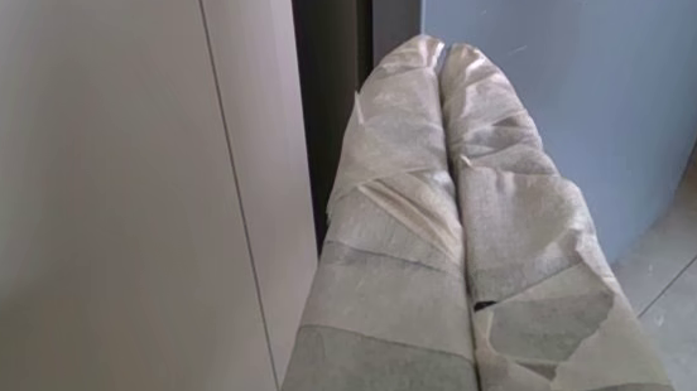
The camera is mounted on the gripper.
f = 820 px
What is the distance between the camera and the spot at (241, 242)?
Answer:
656 millimetres
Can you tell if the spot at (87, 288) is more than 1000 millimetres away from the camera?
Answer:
No
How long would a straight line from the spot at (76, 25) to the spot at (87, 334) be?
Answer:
247 millimetres
